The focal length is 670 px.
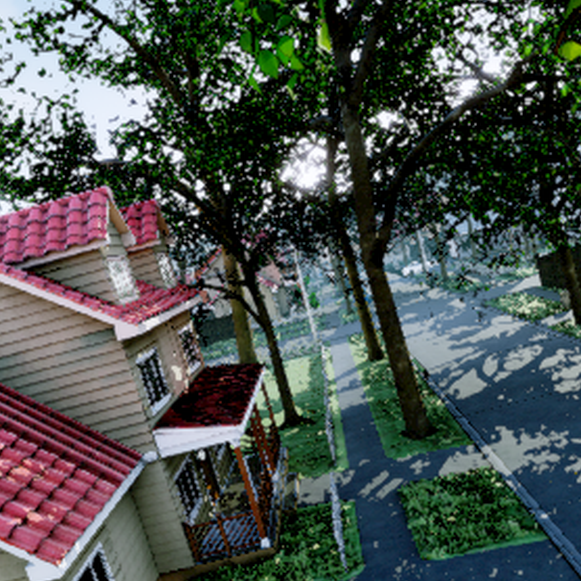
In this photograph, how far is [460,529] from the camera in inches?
570

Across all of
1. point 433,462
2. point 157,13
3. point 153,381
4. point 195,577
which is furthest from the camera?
point 157,13

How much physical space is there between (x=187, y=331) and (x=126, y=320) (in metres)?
7.41

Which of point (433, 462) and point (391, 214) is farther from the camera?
point (391, 214)

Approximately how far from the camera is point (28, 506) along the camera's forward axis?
1111 centimetres

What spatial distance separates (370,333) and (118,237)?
22167mm

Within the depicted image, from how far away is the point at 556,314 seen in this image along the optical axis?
120ft

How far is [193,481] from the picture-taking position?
17.6 metres

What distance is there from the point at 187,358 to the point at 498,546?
36.8 feet

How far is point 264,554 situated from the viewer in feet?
50.4

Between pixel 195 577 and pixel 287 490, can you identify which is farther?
pixel 287 490

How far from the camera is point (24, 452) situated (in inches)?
504

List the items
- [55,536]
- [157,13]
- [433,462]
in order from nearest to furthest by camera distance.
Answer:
[55,536]
[433,462]
[157,13]

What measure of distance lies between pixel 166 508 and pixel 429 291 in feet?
166

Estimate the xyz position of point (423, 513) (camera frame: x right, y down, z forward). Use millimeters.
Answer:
(3318, 5613, 15979)

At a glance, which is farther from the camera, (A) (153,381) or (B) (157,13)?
(B) (157,13)

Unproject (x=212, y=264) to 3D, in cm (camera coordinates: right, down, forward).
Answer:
(-835, -225, 7321)

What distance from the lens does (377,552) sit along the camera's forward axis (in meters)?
14.6

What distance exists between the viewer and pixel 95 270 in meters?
15.5

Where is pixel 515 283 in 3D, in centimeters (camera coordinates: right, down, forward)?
(1791, -25, 5339)

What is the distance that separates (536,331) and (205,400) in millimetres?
22005

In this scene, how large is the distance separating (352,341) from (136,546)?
32181 mm

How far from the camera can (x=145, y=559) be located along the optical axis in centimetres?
1489
